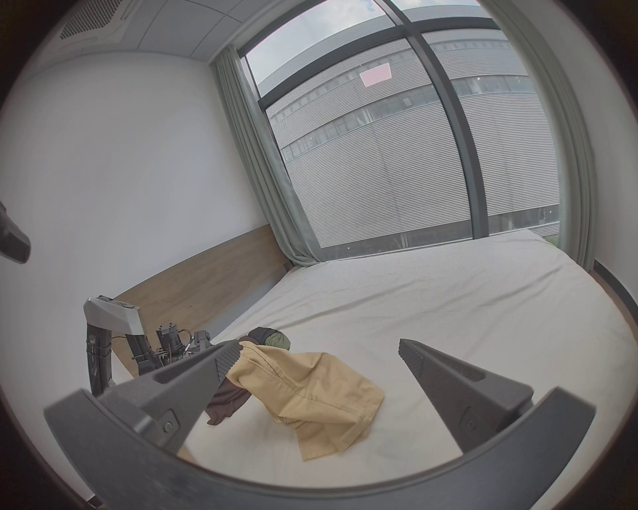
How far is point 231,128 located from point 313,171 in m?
0.956

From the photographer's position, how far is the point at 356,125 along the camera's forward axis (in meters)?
1.084

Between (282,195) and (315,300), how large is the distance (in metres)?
0.915

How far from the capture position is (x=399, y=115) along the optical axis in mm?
941

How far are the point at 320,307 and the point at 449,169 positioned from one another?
1273 mm

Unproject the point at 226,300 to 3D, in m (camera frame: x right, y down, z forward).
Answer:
(-0.617, 0.300, 1.054)

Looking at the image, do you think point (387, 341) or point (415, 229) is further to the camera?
point (415, 229)

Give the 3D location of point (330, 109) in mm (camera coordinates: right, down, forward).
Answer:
(92, -1149, 1097)

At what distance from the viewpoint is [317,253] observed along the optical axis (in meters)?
1.559

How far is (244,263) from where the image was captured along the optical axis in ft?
4.073

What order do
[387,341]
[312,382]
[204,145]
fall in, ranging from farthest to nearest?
[204,145]
[387,341]
[312,382]

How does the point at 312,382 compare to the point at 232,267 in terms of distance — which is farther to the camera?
the point at 232,267

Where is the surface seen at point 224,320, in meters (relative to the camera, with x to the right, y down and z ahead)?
(-0.618, 0.426, 1.004)

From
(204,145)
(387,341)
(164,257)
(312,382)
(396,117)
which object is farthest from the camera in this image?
(204,145)

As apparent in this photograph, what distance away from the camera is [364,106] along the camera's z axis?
100.0cm

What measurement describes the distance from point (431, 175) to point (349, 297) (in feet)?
3.380

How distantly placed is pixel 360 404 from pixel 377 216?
1231 millimetres

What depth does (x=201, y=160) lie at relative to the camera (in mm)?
1092

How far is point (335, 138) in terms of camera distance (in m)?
1.184

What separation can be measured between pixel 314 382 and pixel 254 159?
1.588 meters

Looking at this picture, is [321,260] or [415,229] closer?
[415,229]

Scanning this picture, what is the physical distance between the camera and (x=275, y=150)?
1.293 meters

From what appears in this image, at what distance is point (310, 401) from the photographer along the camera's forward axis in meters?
0.350
